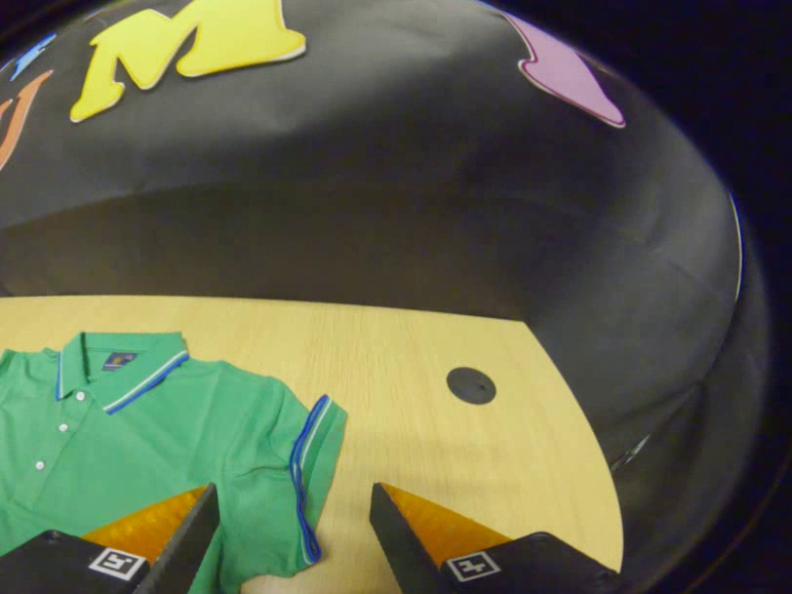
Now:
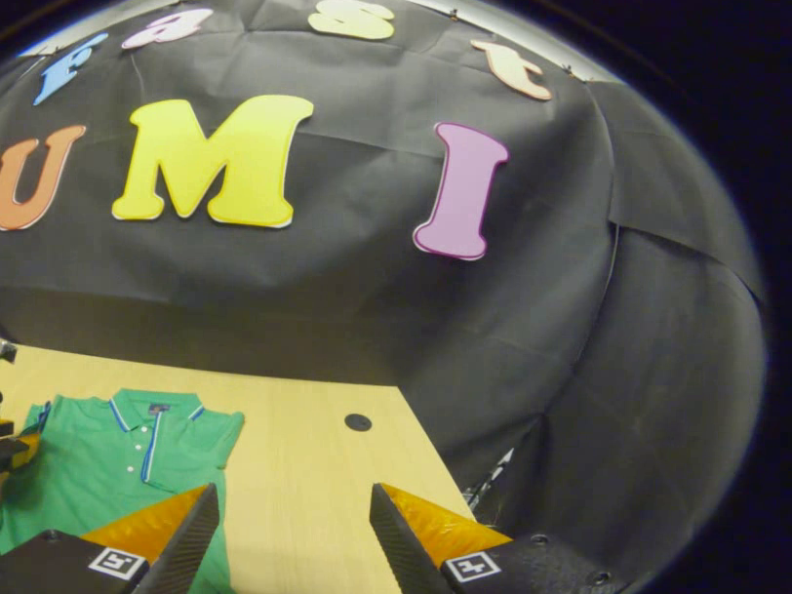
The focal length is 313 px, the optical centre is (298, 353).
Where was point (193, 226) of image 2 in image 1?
[162, 94]
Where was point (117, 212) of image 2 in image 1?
[75, 115]
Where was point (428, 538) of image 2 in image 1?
on the gripper
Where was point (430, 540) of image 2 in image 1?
on the gripper
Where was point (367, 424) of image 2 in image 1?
[487, 391]
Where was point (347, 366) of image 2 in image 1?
[448, 283]
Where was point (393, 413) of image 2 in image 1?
[526, 369]
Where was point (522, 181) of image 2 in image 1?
out of view
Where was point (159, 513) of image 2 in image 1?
on the gripper
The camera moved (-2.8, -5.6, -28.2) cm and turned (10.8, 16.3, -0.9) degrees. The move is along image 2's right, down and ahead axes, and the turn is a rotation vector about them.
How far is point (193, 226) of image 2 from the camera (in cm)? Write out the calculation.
Same point in image 1: (162, 94)
Lens distortion: too large to triangulate
Estimated depth: about 49.2 cm
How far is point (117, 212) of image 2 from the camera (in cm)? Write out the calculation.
Same point in image 1: (75, 115)
Lens distortion: too large to triangulate
Estimated depth: about 46.7 cm
